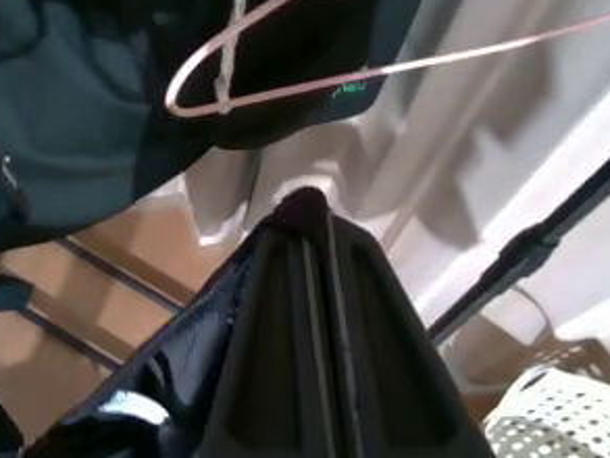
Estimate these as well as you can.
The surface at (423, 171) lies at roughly 1.037 m from the camera.
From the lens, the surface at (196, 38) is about 0.514 m away.
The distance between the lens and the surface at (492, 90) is 0.882 m.
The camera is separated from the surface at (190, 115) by 0.590 m.
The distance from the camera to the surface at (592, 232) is 0.976 m.
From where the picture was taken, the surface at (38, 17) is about 0.469 m away.
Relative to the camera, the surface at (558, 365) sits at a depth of 1.181 m.
